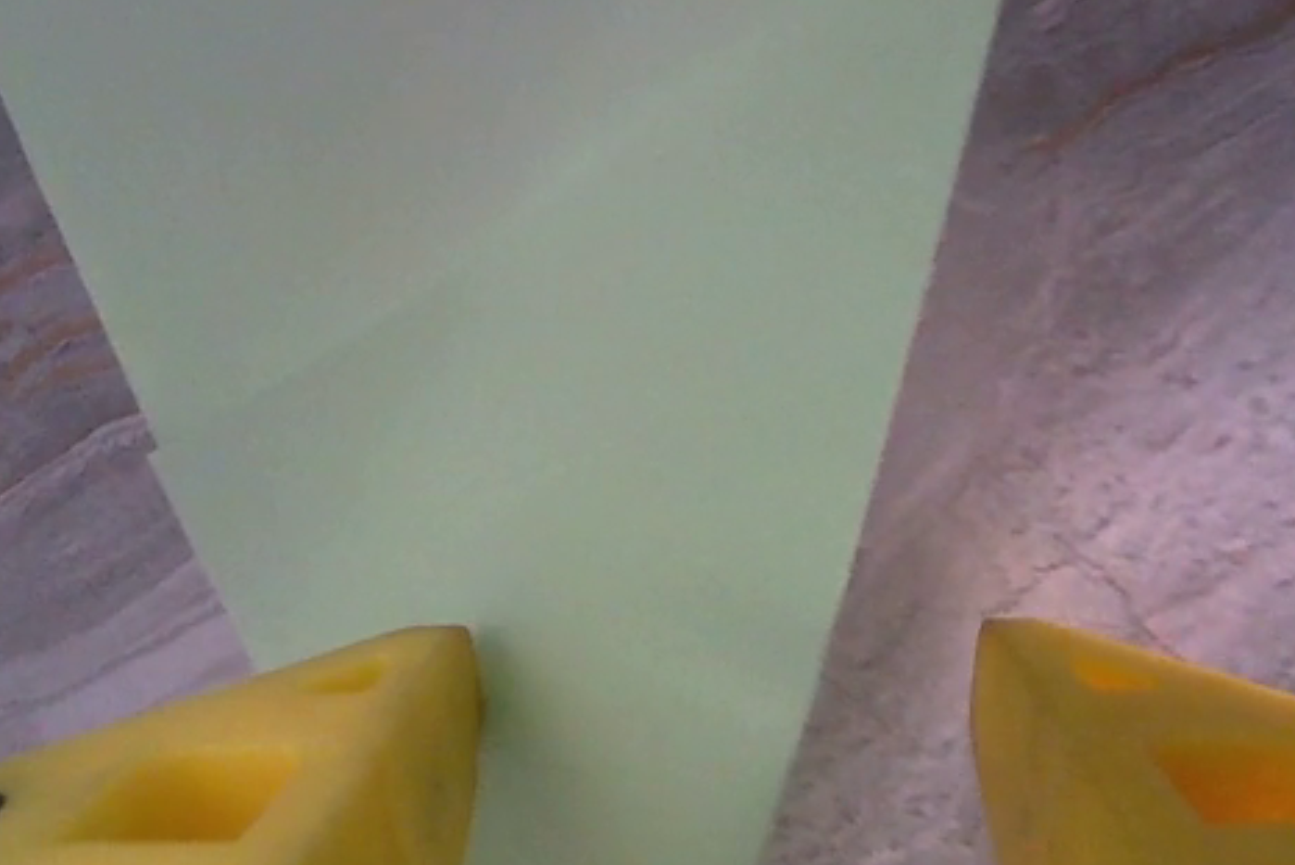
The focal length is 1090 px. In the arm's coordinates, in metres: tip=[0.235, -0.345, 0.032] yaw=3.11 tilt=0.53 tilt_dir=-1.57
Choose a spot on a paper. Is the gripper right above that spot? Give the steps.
Paper: pixel (501, 162)
Spot straight below the gripper: (723, 647)
Offset right in the image ≈ -0.022 m
Offset up in the image ≈ 0.047 m
Image right, in the arm's axes = (cos(yaw), sin(yaw)) = (cos(3.11), sin(3.11)) = (-1.000, 0.032)
Image up, in the arm's axes = (-sin(yaw), cos(yaw)) = (-0.032, -1.000)
Move = offset right × image right + offset up × image up = -0.022 × (-1.000, 0.032) + 0.047 × (-0.032, -1.000) = (0.020, -0.048) m
Target = tip + move = (0.235, -0.345) + (0.020, -0.048) = (0.255, -0.393) m
Distance to move = √(0.020² + (-0.048)²) = 0.052 m
Lined up (within 0.02 m)? 0.052 ≥ 0.02, so no
